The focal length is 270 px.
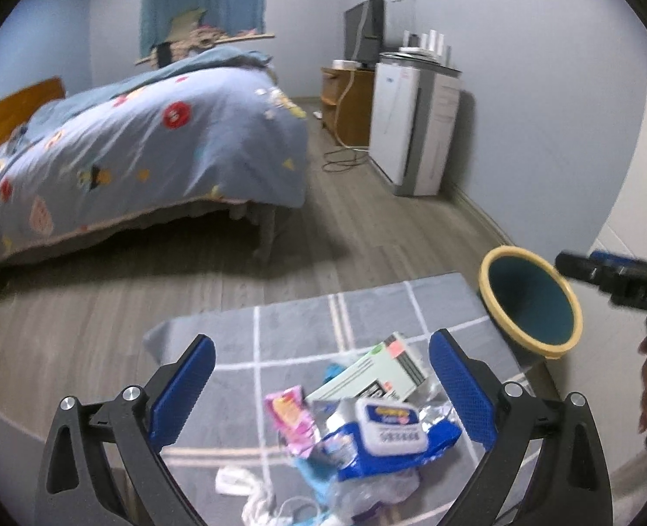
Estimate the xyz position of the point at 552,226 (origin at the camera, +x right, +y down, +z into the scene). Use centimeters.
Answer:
(71.8, -11.1, 60.3)

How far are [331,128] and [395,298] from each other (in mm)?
1526

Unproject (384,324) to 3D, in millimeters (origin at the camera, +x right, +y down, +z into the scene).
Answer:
(90, 91, 383)

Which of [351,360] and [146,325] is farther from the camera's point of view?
[146,325]

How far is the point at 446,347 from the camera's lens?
0.307ft

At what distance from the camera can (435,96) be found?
0.82 m

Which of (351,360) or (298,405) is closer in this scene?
(298,405)

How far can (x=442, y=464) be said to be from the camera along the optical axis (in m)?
0.23

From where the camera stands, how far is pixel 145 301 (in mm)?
662

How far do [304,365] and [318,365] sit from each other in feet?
0.06

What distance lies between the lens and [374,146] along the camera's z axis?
1242 millimetres

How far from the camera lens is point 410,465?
0.18m

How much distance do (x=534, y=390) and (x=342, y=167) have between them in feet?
4.14

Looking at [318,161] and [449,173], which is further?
[318,161]

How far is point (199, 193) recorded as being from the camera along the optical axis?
0.63m

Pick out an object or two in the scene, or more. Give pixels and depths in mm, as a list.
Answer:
- blue patterned quilt (141,148): 543 mm
- grey checked mat (288,339): 362 mm
- white appliance (414,122): 892 mm
- pink wrapper (291,415): 259 mm
- wooden cabinet (345,100): 1353 mm
- white-green carton (367,376): 268 mm

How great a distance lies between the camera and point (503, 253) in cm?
45.9

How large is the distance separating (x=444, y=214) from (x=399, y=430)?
100.0 centimetres
